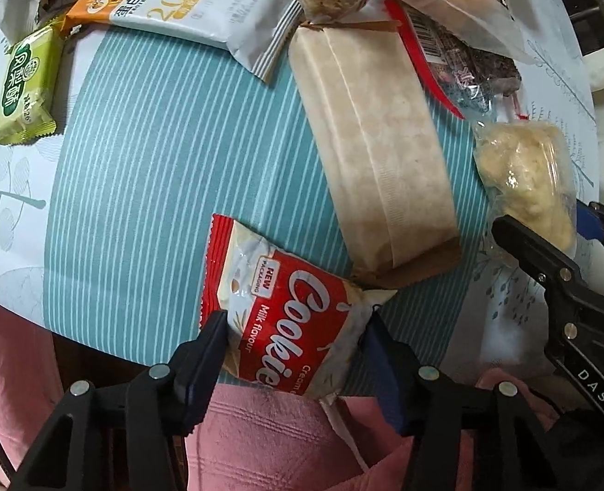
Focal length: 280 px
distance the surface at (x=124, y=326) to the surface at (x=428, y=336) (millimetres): 162
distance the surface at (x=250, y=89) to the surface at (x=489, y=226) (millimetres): 149
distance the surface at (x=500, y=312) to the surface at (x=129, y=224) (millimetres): 224
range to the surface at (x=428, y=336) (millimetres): 144
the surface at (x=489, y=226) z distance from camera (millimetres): 143
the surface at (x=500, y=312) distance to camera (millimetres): 155
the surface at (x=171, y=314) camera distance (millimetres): 122
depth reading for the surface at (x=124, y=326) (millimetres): 118
